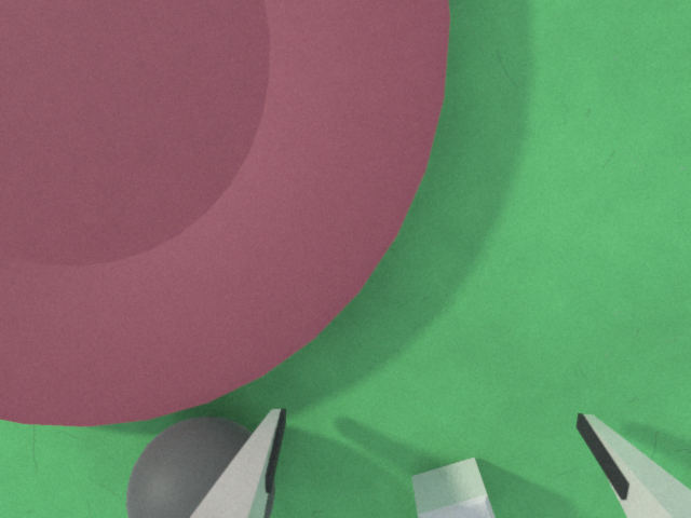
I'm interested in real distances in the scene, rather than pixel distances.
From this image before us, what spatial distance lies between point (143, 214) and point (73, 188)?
0.019 m

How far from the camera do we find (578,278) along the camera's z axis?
165 millimetres

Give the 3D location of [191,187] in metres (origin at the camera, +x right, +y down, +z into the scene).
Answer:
(-0.041, -0.019, 0.156)

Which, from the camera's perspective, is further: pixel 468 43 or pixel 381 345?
pixel 381 345

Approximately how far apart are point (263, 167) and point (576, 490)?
5.40 inches

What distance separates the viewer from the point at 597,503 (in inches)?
7.17

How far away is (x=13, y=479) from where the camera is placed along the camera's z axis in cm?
18.4

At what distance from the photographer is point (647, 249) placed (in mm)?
162

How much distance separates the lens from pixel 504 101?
153 mm

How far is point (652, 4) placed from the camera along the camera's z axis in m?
0.147

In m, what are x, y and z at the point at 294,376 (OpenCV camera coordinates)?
(-0.015, 0.035, 0.174)

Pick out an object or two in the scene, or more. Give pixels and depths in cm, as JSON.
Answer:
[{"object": "ball", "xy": [185, 467], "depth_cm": 14.5}, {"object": "cube", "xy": [451, 492], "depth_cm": 16.6}, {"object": "plate", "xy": [197, 188], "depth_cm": 15.6}]

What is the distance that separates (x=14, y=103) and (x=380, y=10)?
0.097 metres

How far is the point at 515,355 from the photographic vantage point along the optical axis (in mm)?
171

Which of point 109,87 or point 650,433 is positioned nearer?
point 109,87

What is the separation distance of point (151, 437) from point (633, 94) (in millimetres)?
169

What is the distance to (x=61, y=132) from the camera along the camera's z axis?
0.153 meters

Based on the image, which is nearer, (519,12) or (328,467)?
(519,12)
